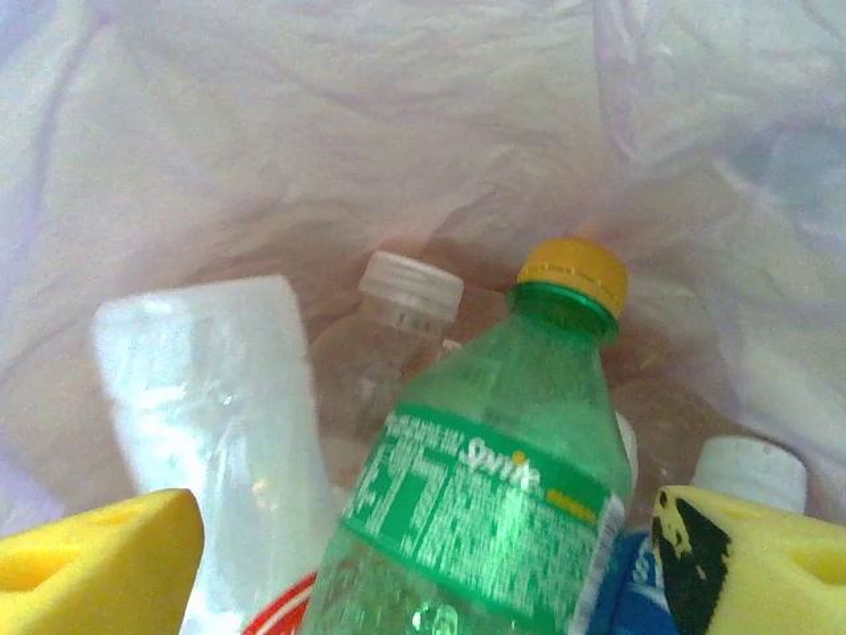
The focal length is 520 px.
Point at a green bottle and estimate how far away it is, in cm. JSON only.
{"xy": [502, 503], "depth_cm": 10.1}
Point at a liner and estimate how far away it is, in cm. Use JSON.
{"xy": [398, 119], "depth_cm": 10.5}
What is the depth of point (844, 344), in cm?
10.1
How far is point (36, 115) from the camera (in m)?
0.090
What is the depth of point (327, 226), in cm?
16.9
